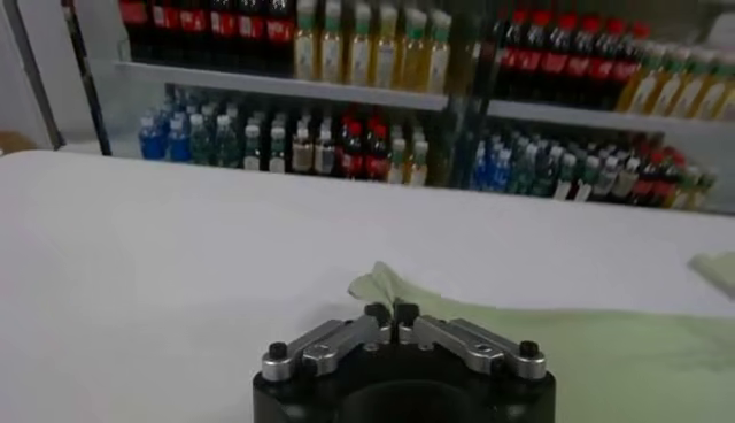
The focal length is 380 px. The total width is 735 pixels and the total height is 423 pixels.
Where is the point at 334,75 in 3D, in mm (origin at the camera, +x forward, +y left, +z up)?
(1046, 91, 393)

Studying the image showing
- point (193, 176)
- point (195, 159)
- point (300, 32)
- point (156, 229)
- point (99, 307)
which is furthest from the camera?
point (195, 159)

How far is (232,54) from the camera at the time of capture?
1.021 meters

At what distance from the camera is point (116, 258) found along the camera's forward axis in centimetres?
27.2

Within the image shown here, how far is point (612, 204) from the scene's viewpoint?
1283 millimetres

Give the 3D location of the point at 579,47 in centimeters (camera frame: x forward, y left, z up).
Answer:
(105.6, -59.5, 47.7)

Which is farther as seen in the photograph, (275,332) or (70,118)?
(70,118)

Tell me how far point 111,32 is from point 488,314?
3.867 ft

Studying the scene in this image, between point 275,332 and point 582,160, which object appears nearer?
point 275,332

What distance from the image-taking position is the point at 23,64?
1.541 m

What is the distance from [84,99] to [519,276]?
2.001 metres

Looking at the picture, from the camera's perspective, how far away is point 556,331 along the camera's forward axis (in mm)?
265

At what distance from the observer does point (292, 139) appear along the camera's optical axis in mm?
1156

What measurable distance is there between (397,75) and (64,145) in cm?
165.0

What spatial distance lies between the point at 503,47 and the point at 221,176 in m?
0.826

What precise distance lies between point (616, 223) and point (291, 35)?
2.961 feet

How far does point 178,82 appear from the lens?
3.325 feet

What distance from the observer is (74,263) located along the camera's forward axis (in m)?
0.261

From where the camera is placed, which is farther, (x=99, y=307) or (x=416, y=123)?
(x=416, y=123)

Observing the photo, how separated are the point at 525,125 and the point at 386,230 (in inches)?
47.15

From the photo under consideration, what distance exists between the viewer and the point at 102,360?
0.206 meters

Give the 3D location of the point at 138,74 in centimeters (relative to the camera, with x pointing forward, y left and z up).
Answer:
(100.7, 61.5, 38.4)

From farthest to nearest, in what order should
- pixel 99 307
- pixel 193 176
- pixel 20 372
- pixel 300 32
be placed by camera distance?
pixel 300 32
pixel 193 176
pixel 99 307
pixel 20 372
